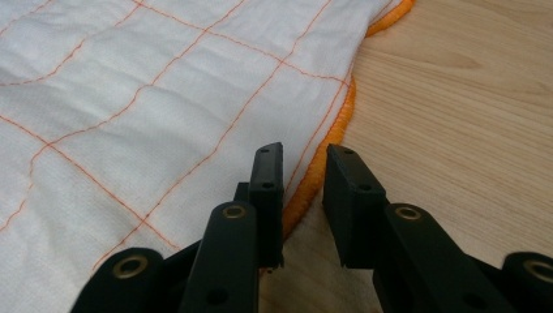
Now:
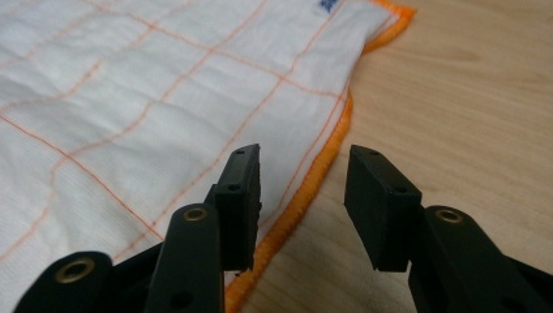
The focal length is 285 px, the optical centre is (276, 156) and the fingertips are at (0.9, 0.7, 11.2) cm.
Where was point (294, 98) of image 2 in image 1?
[294, 82]
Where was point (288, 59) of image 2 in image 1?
[288, 41]
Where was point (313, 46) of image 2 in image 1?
[314, 27]
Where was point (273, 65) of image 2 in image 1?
[272, 48]
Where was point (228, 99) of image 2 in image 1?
[225, 83]
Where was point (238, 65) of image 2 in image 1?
[234, 47]
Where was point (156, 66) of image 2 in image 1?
[146, 47]
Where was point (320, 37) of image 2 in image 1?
[321, 18]
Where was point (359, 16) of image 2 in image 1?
out of view
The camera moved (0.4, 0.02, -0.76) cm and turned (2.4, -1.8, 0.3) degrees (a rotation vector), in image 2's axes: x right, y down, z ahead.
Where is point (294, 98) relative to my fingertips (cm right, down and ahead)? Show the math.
In image 1: (294, 82)
Lens distortion: small
Without the rotation = (294, 82) rotated by (-2.4, 1.8, -0.3) degrees = (302, 94)
Shift in x = 302 - 294 = 8 px, too small to triangulate
Depth by eye ≈ 13.9 cm
Right of the camera = (x - centre x) · depth / focal length = (294 - 276) · 13.9 / 285 = 0.9 cm
Down from the camera = (y - centre y) · depth / focal length = (98 - 156) · 13.9 / 285 = -2.8 cm
Offset = (right, down, depth) - fingertips = (0.9, -2.8, 13.9) - (0.9, 0.7, 11.2) = (0.0, -3.5, 2.7) cm
Between the fingers? no
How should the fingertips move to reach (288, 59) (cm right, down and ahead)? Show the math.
In image 1: (288, 41)
Lens distortion: small
Without the rotation = (288, 41) rotated by (-2.4, 1.8, -0.3) degrees = (296, 54)
Shift in x = 296 - 288 = 8 px, too small to triangulate
Depth by eye ≈ 15.0 cm
Right of the camera = (x - centre x) · depth / focal length = (288 - 276) · 15.0 / 285 = 0.6 cm
Down from the camera = (y - centre y) · depth / focal length = (59 - 156) · 15.0 / 285 = -5.1 cm
Offset = (right, down, depth) - fingertips = (0.6, -5.1, 15.0) - (0.9, 0.7, 11.2) = (-0.3, -5.8, 3.8) cm
Between the fingers? no
